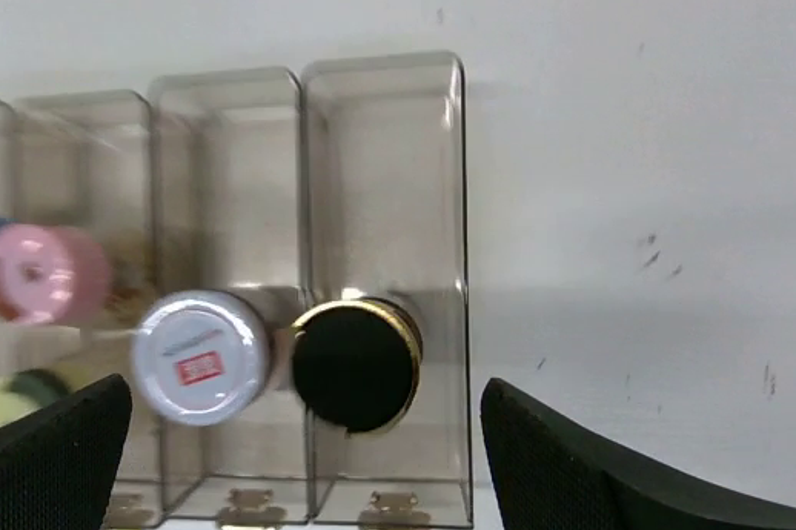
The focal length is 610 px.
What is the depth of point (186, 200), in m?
0.367
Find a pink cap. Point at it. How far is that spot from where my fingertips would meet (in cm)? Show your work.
Where the fingertips would meet: at (303, 389), depth ~ 14.9 cm
Pink cap: at (45, 274), depth ~ 26.3 cm
Forward = object depth - fingertip depth = 26.3 - 14.9 = 11.4 cm
Right of the fingertips ~ -11.8 cm
Down from the fingertips ~ -3.6 cm
Straight-line distance = sqrt(forward**2 + right**2 + down**2) = sqrt(11.4**2 + (-11.8)**2 + (-3.6)**2) = 16.8 cm
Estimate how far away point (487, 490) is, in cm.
34.7
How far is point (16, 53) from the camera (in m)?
0.381
